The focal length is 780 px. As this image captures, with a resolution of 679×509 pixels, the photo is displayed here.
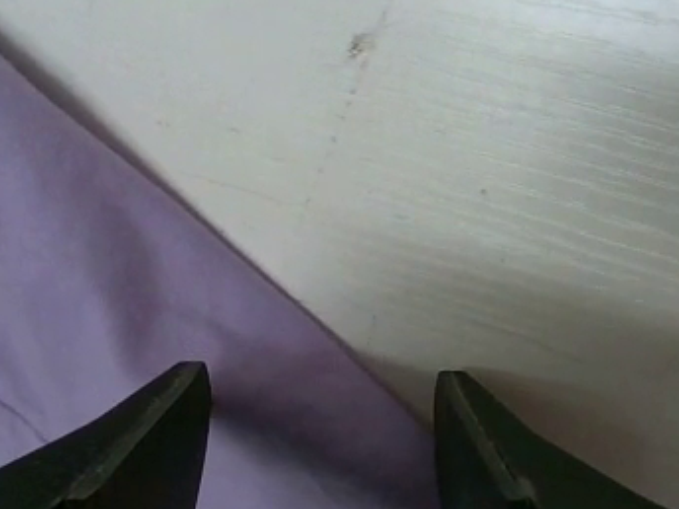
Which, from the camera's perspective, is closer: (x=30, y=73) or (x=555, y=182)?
(x=555, y=182)

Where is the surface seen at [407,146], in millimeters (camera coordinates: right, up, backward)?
(12, 19, -142)

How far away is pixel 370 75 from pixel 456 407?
0.062m

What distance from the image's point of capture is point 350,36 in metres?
0.142

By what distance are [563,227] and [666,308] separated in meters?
0.021

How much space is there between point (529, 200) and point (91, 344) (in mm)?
108

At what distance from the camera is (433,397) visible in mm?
152

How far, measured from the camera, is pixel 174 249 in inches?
6.81

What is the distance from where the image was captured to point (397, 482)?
0.160 m

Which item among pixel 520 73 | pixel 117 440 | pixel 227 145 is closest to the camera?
pixel 117 440

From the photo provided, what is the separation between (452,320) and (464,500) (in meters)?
0.044

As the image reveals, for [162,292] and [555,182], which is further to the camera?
[162,292]

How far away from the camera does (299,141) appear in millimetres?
154

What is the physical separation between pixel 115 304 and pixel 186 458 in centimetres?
5.7

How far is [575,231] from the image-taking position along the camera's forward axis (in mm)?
129

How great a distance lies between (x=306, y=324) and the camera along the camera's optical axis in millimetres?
161

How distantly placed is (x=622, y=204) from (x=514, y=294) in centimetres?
2.5

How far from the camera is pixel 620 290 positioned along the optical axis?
128mm

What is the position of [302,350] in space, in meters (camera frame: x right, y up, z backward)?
(-0.008, -0.020, -0.163)

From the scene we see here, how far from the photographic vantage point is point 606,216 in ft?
0.413

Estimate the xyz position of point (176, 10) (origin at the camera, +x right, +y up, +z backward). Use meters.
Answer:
(-0.033, 0.050, -0.161)

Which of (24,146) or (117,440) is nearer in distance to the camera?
(117,440)

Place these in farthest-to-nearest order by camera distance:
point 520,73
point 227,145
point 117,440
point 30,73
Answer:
point 30,73 → point 227,145 → point 520,73 → point 117,440
